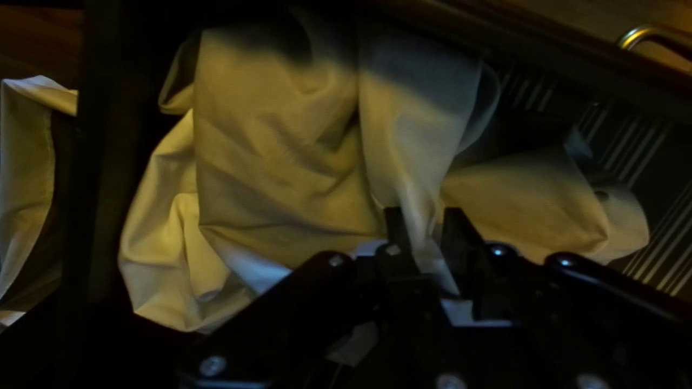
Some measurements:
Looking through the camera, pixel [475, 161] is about 23 cm away.
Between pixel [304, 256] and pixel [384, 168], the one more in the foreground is pixel [384, 168].
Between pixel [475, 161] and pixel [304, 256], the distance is 11 cm.
